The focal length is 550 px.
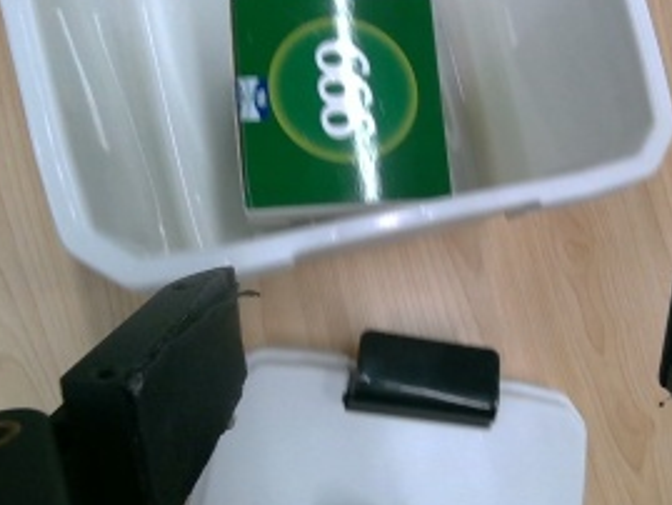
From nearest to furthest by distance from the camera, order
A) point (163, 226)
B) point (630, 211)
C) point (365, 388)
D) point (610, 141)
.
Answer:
point (610, 141) < point (365, 388) < point (163, 226) < point (630, 211)

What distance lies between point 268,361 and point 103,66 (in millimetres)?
162

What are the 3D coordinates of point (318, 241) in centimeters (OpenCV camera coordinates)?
(-0.4, -0.3, 14.1)

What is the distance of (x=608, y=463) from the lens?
271 mm

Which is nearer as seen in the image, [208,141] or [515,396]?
[515,396]

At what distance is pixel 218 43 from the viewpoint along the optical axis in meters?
0.282

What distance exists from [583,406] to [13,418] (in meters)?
0.274

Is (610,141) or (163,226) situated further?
(163,226)

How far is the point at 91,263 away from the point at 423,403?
15.0 cm

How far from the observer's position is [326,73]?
20.2 centimetres

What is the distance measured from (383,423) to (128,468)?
0.596 ft

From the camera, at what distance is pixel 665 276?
287mm

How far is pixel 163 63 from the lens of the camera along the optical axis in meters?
0.279

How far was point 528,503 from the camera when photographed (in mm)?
239

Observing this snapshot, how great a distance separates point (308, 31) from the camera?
204mm

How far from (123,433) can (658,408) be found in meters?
0.299

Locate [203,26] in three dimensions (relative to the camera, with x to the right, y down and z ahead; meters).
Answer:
(-0.064, -0.112, 0.283)

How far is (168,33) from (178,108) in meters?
0.038

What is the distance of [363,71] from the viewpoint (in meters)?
0.204

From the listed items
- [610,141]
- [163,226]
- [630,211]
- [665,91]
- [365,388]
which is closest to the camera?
[665,91]

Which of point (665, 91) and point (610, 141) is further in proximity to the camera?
point (610, 141)

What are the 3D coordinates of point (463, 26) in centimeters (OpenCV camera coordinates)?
(7.0, -12.4, 29.4)

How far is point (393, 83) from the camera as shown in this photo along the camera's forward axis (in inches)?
8.05
